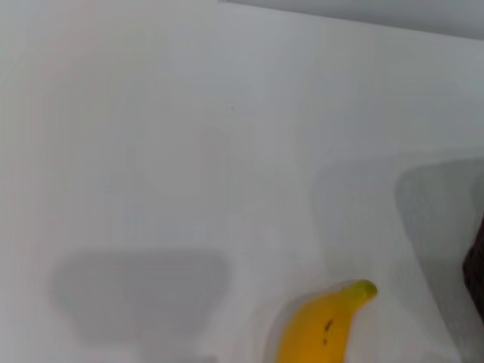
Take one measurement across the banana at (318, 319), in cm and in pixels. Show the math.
Physical span: about 3.0 cm
Edges: (299, 310), (348, 334)
Span in the image = sqrt((348 - 299)^2 + (334 - 310)^2) = 55 px
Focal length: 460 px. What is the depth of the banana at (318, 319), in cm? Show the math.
Distance = focal length * physical span / span in the image = 460 * 3.0 / 55 = 25.1 cm
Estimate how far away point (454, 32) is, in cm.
49.9
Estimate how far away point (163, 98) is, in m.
0.360
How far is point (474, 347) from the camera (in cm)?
30.4
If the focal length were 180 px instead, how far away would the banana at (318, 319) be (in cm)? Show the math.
Distance = focal length * physical span / span in the image = 180 * 3.0 / 55 = 9.8 cm
